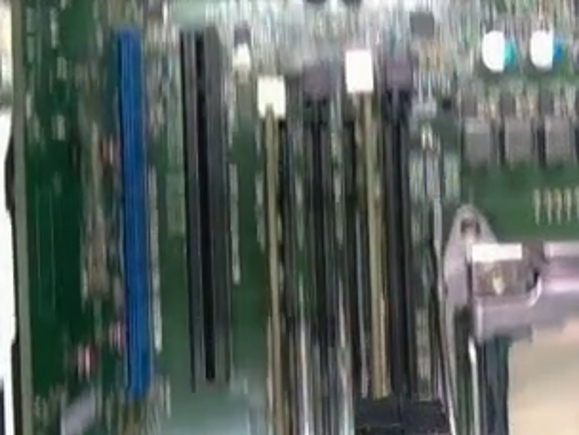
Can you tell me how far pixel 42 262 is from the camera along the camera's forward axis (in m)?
0.136

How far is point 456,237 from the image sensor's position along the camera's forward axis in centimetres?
19.5

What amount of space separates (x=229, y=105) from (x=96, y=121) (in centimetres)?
4.1

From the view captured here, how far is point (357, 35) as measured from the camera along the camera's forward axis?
19.4cm

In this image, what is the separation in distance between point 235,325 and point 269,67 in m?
0.067

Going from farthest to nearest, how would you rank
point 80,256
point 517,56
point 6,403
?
1. point 517,56
2. point 80,256
3. point 6,403

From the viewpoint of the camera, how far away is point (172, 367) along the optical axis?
0.201 meters

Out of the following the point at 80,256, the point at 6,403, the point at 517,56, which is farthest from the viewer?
the point at 517,56

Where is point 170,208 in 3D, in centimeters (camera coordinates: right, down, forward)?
(-3.0, -0.3, 19.8)

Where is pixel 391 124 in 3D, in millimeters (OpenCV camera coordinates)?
(26, -24, 191)

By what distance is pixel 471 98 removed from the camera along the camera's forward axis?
19.4cm

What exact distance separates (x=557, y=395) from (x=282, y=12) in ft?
0.397

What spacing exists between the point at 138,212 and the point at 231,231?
2.4 cm

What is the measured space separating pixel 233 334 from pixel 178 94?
6.3 cm

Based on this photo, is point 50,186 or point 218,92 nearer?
point 50,186

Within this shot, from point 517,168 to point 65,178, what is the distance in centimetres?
11.2

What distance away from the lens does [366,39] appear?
0.194 meters

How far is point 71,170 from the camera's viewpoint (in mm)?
150

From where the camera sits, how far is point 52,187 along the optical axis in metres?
0.140

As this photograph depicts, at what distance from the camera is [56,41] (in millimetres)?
141

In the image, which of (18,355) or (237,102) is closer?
(18,355)

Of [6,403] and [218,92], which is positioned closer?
[6,403]

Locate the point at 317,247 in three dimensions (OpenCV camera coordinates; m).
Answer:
(0.007, 0.007, 0.196)
